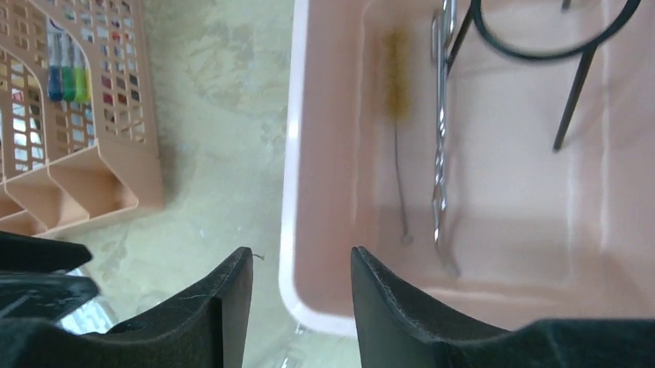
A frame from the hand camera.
Q1. Which direction, left or right, would you tug the metal rod seen at (586, 59) to get it nearer the middle of the image?
A1. left

Q2. If arms enter from the left and right edges of the photo and the nearer arm always does the grasp, should the right arm take the metal rod seen at (586, 59)?
A2. yes

